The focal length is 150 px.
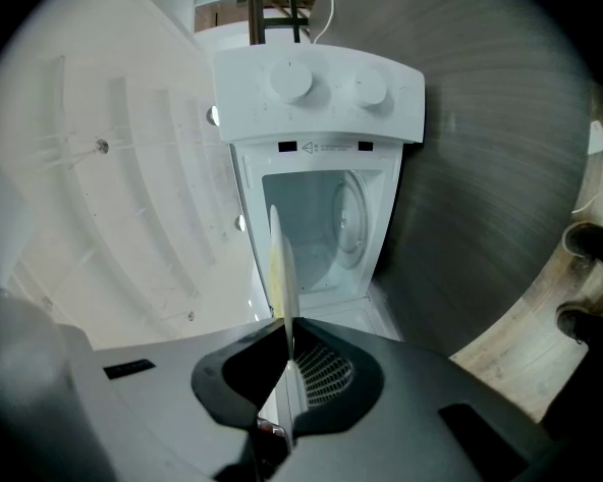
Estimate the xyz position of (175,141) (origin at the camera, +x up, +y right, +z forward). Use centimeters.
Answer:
(271.0, -332.2, 297.0)

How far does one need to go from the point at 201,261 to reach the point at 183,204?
1.838 m

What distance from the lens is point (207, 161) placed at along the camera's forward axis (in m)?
4.578

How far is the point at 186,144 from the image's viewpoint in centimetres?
343.2

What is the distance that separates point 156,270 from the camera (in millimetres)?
2522

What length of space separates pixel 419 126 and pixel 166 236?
4.381 meters

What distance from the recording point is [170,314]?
2638 mm

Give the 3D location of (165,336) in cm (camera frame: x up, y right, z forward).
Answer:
(-206.4, -290.5, 228.4)

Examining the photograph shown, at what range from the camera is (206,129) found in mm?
4255

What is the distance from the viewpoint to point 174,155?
3.042 meters

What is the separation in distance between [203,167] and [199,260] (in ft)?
10.205

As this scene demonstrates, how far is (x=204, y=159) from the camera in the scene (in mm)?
4366

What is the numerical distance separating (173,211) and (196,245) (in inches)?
50.31

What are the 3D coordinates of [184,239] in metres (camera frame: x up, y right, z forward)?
(0.041, -3.230, 3.637)

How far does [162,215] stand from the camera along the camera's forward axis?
2.810 metres

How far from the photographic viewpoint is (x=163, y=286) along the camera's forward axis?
2639 millimetres
